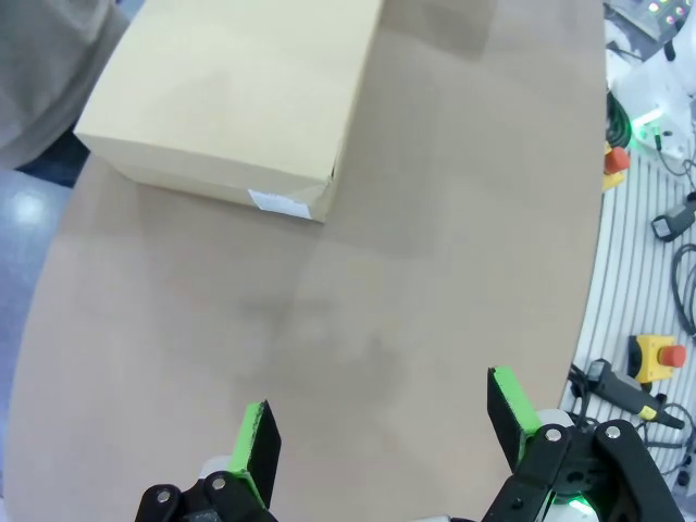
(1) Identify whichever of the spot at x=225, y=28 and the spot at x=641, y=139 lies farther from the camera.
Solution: spot at x=641, y=139
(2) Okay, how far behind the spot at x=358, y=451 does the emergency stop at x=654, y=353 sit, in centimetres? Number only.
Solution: 13.1
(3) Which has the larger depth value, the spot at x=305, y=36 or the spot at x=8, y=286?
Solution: spot at x=8, y=286
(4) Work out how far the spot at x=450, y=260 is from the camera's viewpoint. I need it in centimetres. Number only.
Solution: 39.9
